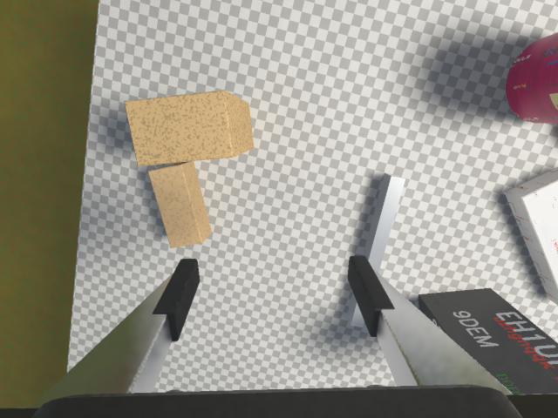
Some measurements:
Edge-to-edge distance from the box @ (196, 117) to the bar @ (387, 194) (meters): 0.12 meters
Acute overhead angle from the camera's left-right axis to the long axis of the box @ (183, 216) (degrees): 79°
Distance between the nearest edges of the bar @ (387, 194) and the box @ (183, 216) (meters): 0.15 meters
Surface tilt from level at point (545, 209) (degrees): 0°
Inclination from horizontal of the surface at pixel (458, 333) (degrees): 90°
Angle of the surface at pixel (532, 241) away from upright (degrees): 0°
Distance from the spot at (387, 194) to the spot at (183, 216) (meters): 0.18 meters
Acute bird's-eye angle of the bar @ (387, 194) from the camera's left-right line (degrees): 80°
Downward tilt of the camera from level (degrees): 75°
